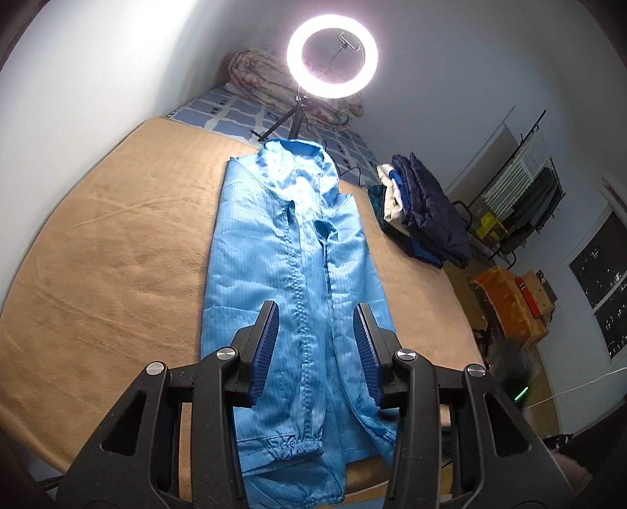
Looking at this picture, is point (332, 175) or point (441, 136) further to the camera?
point (441, 136)

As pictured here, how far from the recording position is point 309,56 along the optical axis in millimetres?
536

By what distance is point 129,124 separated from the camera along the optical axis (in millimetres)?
395

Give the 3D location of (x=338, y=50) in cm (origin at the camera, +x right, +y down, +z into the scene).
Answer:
(7.5, -58.4, 52.6)

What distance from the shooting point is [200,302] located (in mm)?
285

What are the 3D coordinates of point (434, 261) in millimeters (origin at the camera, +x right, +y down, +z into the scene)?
(376, 34, 683)

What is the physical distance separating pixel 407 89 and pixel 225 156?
180.1 cm

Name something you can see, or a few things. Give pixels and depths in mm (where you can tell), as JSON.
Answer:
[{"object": "rolled quilt", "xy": [267, 78], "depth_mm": 980}, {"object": "lit ring light", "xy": [332, 51]}, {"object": "tan bed cover", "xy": [118, 255], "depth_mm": 250}, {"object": "large light-blue striped jacket", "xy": [290, 251], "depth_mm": 422}]

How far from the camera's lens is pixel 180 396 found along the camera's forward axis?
6.2cm

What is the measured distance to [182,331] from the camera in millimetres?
247

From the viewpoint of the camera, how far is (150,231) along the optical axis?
30.2 centimetres

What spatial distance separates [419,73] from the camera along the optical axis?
1.457 meters

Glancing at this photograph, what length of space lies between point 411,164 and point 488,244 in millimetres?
2402

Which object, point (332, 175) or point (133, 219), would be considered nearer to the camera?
point (133, 219)

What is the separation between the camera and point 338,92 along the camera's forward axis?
0.611 meters

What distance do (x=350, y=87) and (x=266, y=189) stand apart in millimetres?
430

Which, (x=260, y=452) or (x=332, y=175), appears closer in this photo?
(x=260, y=452)

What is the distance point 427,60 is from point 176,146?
203.0cm
